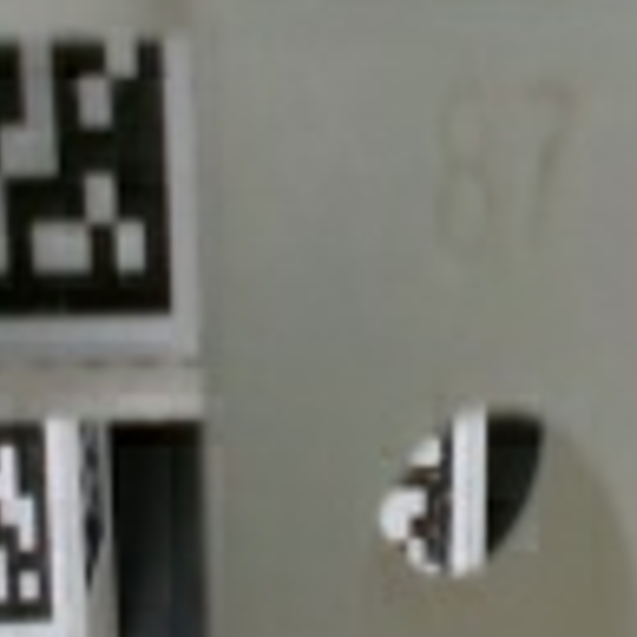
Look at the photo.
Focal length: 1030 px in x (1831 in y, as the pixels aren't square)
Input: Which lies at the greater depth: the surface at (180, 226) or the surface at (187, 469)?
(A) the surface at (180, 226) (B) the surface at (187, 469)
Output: B
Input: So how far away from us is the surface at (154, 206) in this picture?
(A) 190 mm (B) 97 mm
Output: B
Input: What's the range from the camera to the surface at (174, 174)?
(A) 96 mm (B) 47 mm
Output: A
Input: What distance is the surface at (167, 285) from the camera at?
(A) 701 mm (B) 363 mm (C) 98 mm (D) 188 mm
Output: C
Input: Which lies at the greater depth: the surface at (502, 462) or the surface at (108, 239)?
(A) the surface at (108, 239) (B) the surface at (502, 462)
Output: B
